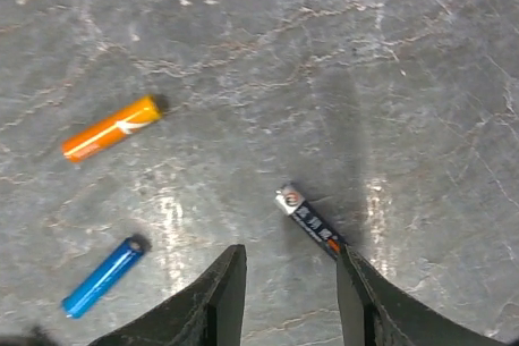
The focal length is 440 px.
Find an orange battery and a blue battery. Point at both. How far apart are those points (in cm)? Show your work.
Orange battery: pixel (112, 129), depth ≈ 17.7 cm
Blue battery: pixel (130, 251), depth ≈ 18.4 cm
Gap in the image plane ≈ 5.0 cm
Depth gap = 18.4 − 17.7 = 0.7 cm
Distance = √(gap in the image plane² + depth gap²) = √(5.0² + 0.7²) = 5.0 cm
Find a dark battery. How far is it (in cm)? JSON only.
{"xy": [289, 200], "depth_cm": 17.9}
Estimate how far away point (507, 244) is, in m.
0.19
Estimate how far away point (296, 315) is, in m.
0.19
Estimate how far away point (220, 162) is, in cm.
18.7
